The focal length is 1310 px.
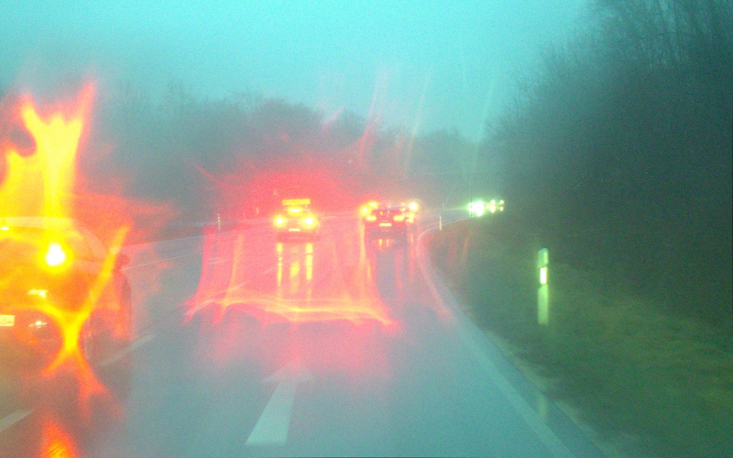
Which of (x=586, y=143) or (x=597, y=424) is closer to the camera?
(x=597, y=424)

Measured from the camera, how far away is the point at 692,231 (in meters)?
26.5

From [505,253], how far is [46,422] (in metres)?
6.93

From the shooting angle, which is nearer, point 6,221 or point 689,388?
point 689,388

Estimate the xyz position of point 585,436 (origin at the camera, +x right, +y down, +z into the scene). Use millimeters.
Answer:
(1532, 1461, 9072)

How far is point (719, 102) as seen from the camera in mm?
25762

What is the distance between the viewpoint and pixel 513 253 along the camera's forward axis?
16.3 metres

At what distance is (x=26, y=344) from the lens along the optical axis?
37.3 ft

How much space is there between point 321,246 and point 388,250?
588 centimetres

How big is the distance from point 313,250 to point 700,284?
35277 millimetres

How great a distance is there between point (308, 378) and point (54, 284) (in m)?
2.39

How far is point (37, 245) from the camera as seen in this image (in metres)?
11.6

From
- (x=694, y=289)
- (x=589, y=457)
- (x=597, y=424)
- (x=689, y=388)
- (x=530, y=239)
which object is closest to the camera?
(x=589, y=457)

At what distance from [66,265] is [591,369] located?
4858 mm

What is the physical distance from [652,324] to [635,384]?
609cm

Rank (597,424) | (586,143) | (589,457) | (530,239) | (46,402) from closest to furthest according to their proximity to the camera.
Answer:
(589,457), (597,424), (46,402), (530,239), (586,143)

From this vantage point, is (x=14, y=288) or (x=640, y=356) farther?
(x=640, y=356)

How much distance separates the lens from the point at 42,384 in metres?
11.3

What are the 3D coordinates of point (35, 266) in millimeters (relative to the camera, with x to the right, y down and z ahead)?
(-2860, 361, 11399)

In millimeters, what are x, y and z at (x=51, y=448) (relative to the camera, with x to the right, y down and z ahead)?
(-2686, 1910, 11235)

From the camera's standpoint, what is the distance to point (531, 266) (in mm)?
16101

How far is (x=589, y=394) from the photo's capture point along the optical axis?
10934 millimetres

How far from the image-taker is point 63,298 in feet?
37.2
